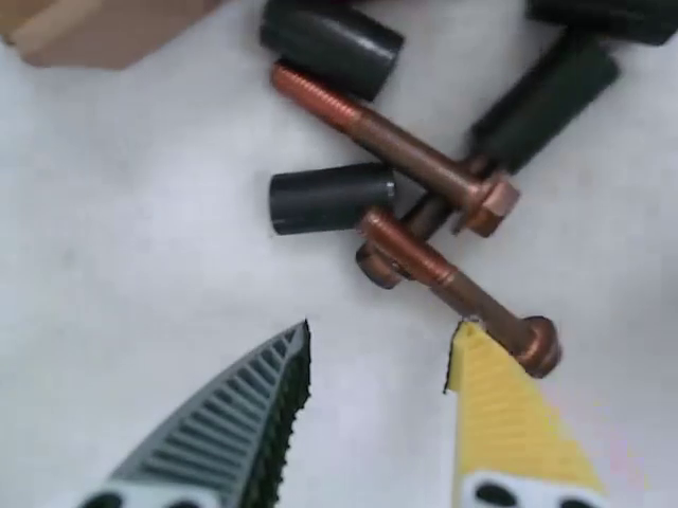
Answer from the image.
Question: From the camera's point of view, is pixel 373,315 or the longer bolt at 387,139 farther away?
Answer: pixel 373,315

Question: Estimate, in the real 3D scene, the distance from pixel 373,315 to the longer bolt at 387,139. Answer in cm.
Answer: 6.2

Question: In the actual world, pixel 191,306 is how far from pixel 599,147 in cm?
Answer: 13.9

Question: Estimate the camera's range to the copper bolt at 450,279. Answer in cm.
Answer: 13.5

Question: how far pixel 227,379 from the copper bolt at 450,279
Answer in cm.
Answer: 6.7

Question: Can you tell me whether pixel 201,128 or pixel 227,379 is closer to the camera?
Answer: pixel 227,379

Question: Looking at this photo, what's the depth of pixel 191,306 in cm?
Answer: 16.5

